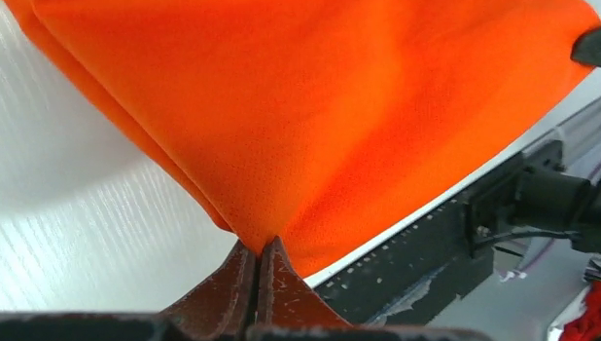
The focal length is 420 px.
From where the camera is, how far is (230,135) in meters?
0.152

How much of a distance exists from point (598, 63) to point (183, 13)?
208 millimetres

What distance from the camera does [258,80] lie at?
16.5 cm

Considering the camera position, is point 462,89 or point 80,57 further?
point 462,89

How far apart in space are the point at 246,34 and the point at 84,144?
0.096 meters

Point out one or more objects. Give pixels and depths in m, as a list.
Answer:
- orange fabric (307, 83): 0.171 m

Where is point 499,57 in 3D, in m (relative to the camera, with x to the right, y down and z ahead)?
(0.096, -0.054, 0.210)

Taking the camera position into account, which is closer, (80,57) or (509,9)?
(80,57)

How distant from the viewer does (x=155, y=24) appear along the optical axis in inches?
6.33

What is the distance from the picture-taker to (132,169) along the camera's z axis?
215 millimetres

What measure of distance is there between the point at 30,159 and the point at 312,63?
5.27 inches

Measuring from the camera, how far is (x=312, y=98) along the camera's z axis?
169 millimetres

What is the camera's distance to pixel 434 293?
415 mm

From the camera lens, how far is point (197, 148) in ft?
0.480

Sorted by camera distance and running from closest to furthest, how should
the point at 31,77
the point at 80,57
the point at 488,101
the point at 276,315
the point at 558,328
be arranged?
1. the point at 276,315
2. the point at 80,57
3. the point at 31,77
4. the point at 488,101
5. the point at 558,328

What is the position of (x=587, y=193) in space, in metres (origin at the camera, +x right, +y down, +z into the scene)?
(0.278, 0.023, 0.416)

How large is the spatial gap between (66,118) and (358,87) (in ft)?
0.440

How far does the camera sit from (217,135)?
150 millimetres
